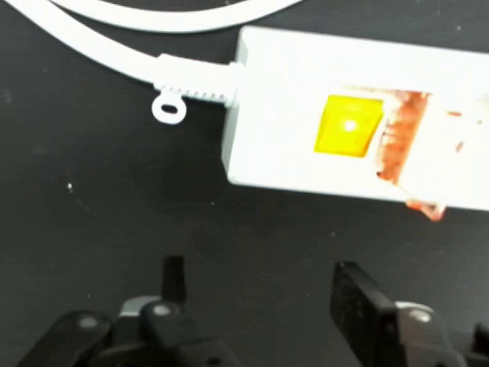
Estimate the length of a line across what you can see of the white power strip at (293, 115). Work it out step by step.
Physical size ≈ 5.8 cm
Endpoints: (280, 188), (309, 32)
Size in the image = √((309 − 280)² + (188 − 32)²) = 159 px
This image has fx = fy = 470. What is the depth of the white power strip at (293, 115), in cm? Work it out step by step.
Depth = focal length × physical size ÷ size in the image = 470 × 5.8 ÷ 159 = 17.1 cm
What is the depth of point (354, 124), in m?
0.165
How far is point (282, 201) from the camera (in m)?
0.219
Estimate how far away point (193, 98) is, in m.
0.194
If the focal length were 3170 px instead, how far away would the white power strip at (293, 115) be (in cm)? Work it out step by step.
Depth = focal length × physical size ÷ size in the image = 3170 × 5.8 ÷ 159 = 115.6 cm
